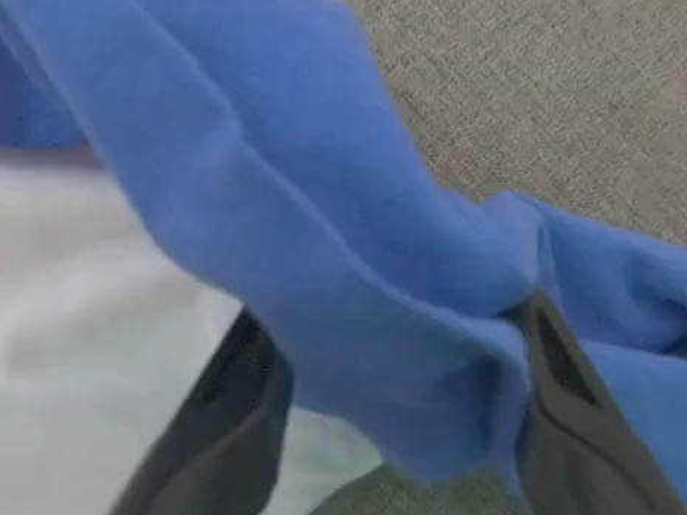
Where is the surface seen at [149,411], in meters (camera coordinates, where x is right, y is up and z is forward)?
(-0.033, -0.026, 0.130)

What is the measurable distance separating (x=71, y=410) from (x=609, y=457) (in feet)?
0.294

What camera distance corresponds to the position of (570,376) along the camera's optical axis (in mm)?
91

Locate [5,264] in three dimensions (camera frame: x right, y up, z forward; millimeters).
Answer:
(-58, -1, 130)

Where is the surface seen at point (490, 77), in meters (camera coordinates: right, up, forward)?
(0.034, 0.042, 0.169)

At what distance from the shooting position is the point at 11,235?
0.129 meters

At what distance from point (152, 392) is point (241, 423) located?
0.048m

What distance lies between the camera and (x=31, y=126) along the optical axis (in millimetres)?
128

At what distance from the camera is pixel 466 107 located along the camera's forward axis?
16.5cm

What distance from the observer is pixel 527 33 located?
6.87 inches

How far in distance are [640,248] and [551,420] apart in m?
0.070

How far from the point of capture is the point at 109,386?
0.130 metres

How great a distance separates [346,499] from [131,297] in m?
0.056

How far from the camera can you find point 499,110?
16.7cm

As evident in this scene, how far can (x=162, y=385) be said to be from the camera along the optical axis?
131mm

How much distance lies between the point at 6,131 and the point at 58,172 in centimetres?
1.1

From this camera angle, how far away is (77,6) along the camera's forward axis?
3.43 inches
